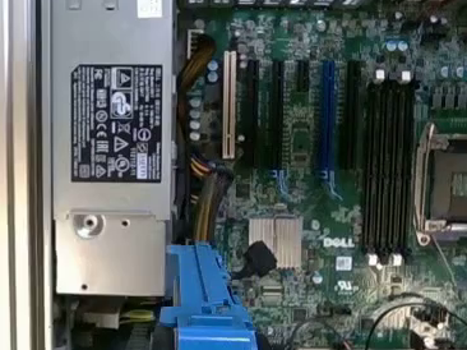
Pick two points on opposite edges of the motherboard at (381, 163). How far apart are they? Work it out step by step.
True span ≈ 26.0 cm
Edge pixels: (381, 1), (381, 311)
Span in the image = 311 − 1 = 310 px
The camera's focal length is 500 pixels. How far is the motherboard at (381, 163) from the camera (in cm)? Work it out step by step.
Distance from the camera = focal length × true span ÷ span in the image = 500 × 26.0 ÷ 310 = 41.9 cm
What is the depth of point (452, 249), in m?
0.428
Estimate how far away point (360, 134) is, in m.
0.420
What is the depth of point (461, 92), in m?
0.414
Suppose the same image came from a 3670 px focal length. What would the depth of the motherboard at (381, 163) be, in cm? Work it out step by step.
Distance from the camera = focal length × true span ÷ span in the image = 3670 × 26.0 ÷ 310 = 307.8 cm
